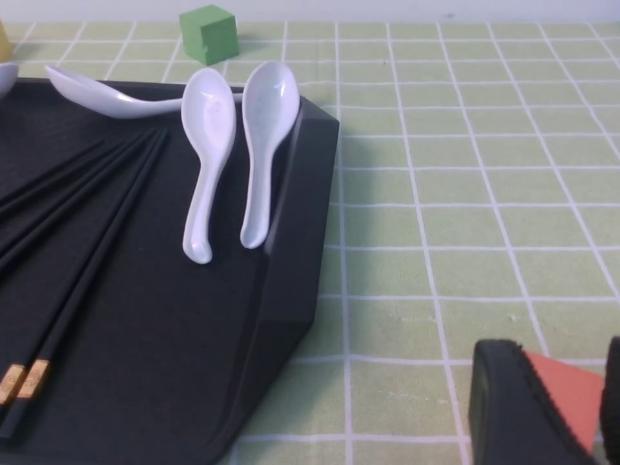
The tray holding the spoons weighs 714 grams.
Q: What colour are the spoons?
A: White
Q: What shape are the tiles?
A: Square
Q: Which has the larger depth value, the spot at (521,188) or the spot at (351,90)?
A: the spot at (351,90)
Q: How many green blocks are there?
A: Just one
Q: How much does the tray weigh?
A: The tray weighs 714 grams.
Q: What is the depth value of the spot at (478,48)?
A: 54.0 centimeters
